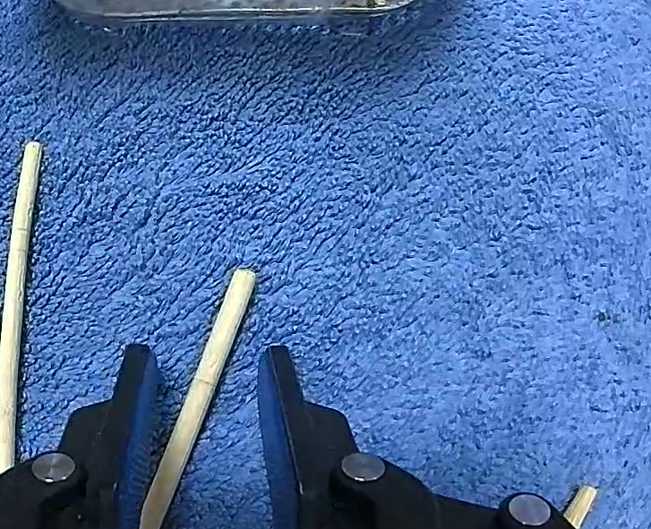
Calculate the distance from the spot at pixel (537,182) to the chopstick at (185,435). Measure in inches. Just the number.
4.0
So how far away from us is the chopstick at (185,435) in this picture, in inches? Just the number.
4.5
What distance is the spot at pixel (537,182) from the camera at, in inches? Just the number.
5.2
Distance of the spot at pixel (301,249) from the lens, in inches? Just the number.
5.1
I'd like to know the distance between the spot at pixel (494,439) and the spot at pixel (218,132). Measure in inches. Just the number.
4.0
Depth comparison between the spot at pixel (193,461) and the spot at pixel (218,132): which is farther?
spot at pixel (218,132)
